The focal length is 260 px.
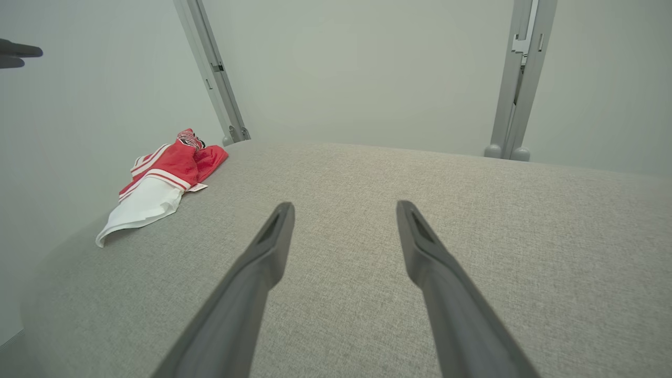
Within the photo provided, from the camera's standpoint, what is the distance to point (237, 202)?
1.238ft

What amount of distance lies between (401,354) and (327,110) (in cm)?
82.2

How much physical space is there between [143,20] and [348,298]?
96.3 centimetres

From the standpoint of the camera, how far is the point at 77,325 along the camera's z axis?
265 mm

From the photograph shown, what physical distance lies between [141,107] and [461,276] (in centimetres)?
96.7

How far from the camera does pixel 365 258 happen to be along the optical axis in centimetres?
25.5

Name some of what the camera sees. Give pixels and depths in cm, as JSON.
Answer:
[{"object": "jersey", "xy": [164, 176], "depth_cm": 41.2}]

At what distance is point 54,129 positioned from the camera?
0.602 metres

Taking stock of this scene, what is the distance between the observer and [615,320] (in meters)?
0.173

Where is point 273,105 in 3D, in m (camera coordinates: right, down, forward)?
(-0.242, -0.325, 1.013)

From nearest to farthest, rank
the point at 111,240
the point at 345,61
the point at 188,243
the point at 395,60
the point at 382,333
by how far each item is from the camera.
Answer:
the point at 382,333 < the point at 188,243 < the point at 111,240 < the point at 395,60 < the point at 345,61

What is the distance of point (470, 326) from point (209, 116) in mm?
1079

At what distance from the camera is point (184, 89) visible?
0.867m

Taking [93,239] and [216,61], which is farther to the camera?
[216,61]

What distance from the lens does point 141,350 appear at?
0.228 metres

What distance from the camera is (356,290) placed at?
0.230m

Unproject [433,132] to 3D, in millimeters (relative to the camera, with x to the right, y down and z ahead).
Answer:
(287, -166, 756)

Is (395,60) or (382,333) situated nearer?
(382,333)
